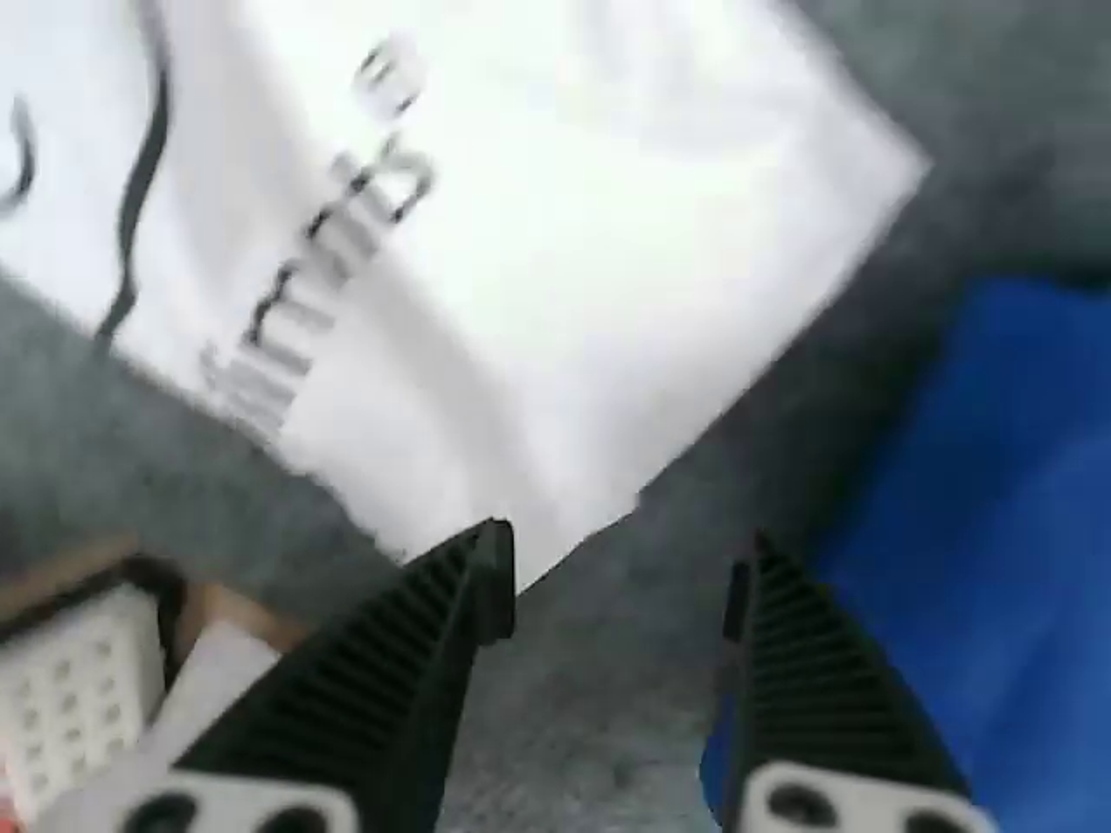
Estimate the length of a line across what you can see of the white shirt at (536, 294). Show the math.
True span: about 18.1 cm
Edge pixels: (39, 294), (835, 294)
Span in the image = 835 - 39 = 796 px
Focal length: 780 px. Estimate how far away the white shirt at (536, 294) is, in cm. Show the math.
Depth = focal length * true span / span in the image = 780 * 18.1 / 796 = 17.7 cm
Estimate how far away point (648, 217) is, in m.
0.18
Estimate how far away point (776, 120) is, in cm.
17.5
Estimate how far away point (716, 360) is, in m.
0.19
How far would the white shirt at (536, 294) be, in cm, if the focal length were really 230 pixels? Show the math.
Depth = focal length * true span / span in the image = 230 * 18.1 / 796 = 5.2 cm
